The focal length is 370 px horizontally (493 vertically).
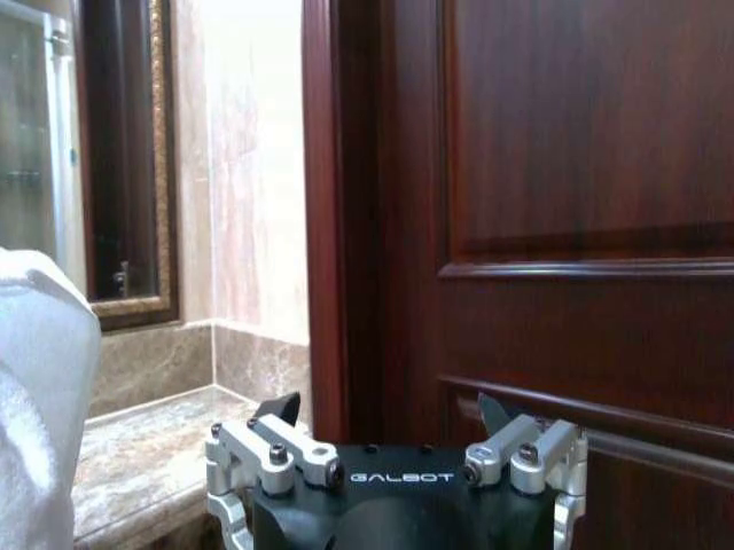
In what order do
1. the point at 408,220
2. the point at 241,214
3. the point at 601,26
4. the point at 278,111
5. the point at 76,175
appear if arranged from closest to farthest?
1. the point at 601,26
2. the point at 408,220
3. the point at 278,111
4. the point at 241,214
5. the point at 76,175

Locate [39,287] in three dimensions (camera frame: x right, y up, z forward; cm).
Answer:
(-30.1, -0.7, 33.6)

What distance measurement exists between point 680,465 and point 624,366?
96mm

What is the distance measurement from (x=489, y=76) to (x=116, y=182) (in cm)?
168.8

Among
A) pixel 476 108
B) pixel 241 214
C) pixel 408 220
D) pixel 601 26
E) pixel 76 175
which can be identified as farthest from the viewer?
pixel 76 175

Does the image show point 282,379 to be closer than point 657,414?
No

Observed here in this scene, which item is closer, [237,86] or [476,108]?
[476,108]

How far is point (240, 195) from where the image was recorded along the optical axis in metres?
0.84

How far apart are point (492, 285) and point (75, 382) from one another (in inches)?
20.57

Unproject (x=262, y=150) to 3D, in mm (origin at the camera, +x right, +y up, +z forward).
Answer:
(-232, 199, 785)

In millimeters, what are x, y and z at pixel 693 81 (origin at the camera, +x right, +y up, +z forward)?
(348, 158, 409)

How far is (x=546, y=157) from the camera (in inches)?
19.99

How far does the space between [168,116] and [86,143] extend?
46.43 inches

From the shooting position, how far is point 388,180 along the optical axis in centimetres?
68.0

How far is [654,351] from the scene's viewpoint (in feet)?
1.44

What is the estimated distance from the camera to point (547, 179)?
508 millimetres

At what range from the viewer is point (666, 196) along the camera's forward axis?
16.78 inches

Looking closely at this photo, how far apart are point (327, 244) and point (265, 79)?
1.126ft

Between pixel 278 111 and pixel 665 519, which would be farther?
pixel 278 111

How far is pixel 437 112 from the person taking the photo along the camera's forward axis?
613mm

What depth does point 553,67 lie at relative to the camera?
49.9cm

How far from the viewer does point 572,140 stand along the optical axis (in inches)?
19.14

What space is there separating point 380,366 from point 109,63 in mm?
1782
